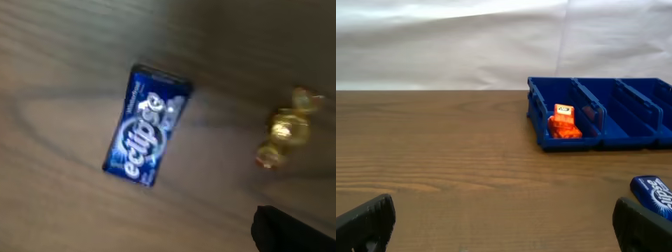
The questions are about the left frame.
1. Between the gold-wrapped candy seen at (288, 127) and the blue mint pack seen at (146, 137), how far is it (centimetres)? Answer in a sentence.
The vector from the blue mint pack seen at (146, 137) to the gold-wrapped candy seen at (288, 127) has a length of 8.9 cm.
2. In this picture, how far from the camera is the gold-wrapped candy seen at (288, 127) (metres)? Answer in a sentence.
The range from the camera to the gold-wrapped candy seen at (288, 127) is 0.187 m.
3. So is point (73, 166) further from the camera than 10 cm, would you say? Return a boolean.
True
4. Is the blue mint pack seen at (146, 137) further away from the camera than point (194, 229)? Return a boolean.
False
